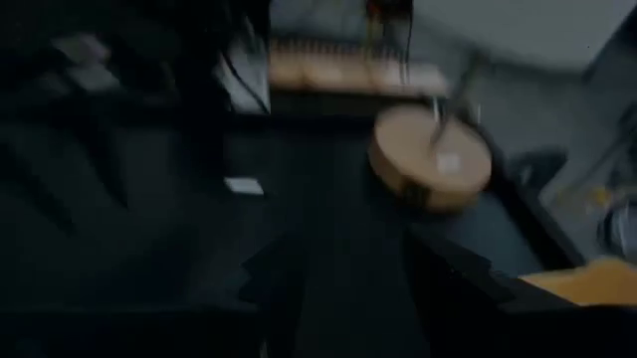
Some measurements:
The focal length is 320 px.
Prompt: closer one? the spot at pixel (598,89) / the spot at pixel (286,161)
Response: spot at pixel (286,161)

Prompt: Tell me if the spot at pixel (192,253) is farther away than the spot at pixel (563,126).
Response: no

Prompt: What's the as-the-crow-flies distance from the spot at pixel (563,126) to the spot at pixel (496,295) in meters?
Response: 2.487

Prompt: The spot at pixel (285,306): more than 0.1 m from the lens or not?
Response: no

Prompt: I'd like the distance from the camera to the spot at pixel (496,295). Use meters.
Response: 0.060

Prompt: In three-dimensional space, how far apart are the spot at pixel (286,161) and the spot at pixel (192,253) in meters?
Response: 0.133

